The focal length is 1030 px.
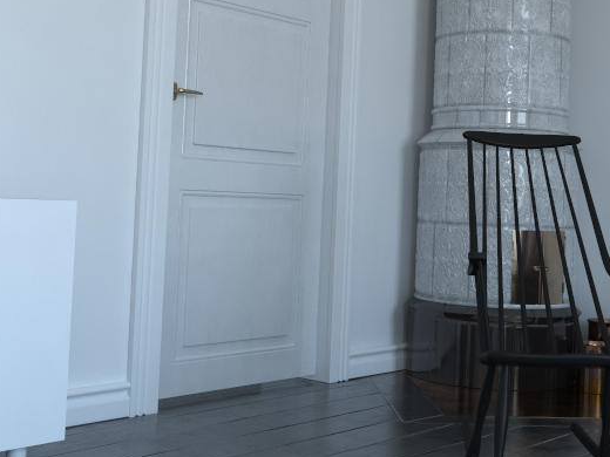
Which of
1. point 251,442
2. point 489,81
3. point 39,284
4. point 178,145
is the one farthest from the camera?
point 489,81

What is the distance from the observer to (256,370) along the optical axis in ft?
13.5

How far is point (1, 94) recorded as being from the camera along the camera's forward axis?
3124 mm

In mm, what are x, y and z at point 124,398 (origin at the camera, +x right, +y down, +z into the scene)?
(-601, 568, 3525)

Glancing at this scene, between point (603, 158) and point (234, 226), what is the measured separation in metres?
1.80

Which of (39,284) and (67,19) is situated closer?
(39,284)

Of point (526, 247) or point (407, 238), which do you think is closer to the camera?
point (526, 247)

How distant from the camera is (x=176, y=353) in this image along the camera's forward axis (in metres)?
3.80

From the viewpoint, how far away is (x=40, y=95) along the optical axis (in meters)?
3.23

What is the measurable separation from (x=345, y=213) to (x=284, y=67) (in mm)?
675

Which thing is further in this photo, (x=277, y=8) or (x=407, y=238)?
(x=407, y=238)

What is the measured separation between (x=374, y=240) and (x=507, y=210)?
23.9 inches

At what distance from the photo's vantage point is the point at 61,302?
266 cm

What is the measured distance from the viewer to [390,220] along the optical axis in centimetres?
463

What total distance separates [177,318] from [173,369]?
0.18 m

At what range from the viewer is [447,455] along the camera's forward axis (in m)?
3.19

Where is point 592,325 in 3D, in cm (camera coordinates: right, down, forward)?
(125, 42, 449)

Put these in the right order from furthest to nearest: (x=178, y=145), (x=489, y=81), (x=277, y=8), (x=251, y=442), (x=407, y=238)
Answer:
(x=407, y=238)
(x=489, y=81)
(x=277, y=8)
(x=178, y=145)
(x=251, y=442)

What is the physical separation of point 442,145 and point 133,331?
64.4 inches

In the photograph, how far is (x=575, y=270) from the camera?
15.6ft

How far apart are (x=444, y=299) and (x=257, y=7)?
4.80ft

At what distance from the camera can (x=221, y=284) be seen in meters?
3.94

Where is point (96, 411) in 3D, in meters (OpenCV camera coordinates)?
(-0.68, 0.60, 3.44)
